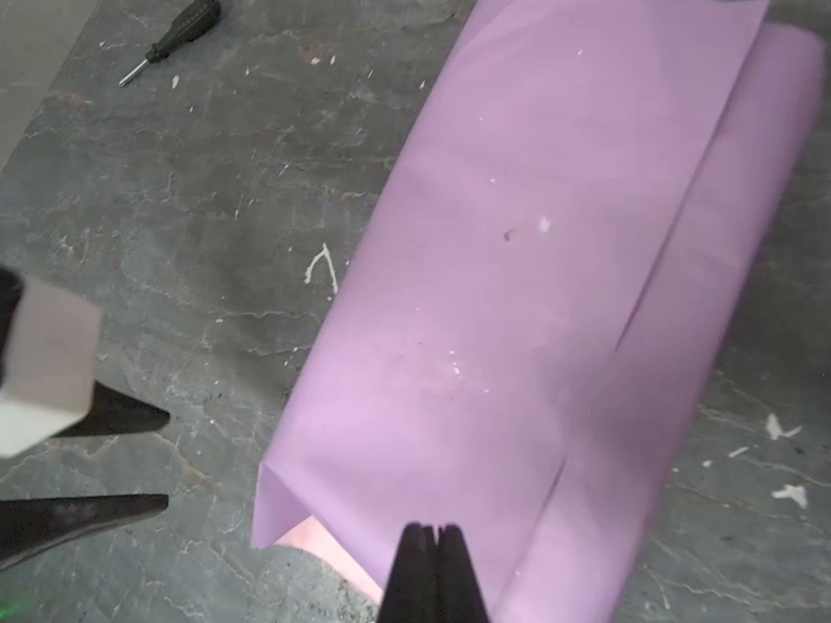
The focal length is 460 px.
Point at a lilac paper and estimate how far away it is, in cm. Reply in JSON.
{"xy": [508, 366], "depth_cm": 15.5}
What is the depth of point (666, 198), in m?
0.15
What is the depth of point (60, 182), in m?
0.39
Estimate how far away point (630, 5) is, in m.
0.17
